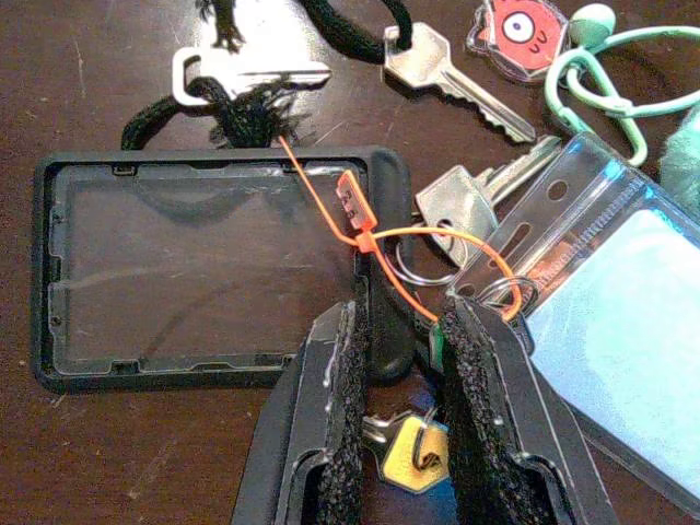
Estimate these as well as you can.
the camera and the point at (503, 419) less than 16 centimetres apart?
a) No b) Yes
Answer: b
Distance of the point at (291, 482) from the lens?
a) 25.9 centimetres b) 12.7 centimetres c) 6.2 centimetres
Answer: c
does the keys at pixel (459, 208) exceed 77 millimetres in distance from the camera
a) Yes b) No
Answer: a
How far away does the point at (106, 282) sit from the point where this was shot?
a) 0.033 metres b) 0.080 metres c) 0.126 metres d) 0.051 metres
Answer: c
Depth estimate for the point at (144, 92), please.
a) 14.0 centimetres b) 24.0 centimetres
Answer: a
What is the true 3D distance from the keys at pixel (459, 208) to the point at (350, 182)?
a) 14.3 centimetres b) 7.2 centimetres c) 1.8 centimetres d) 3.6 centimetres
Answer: d
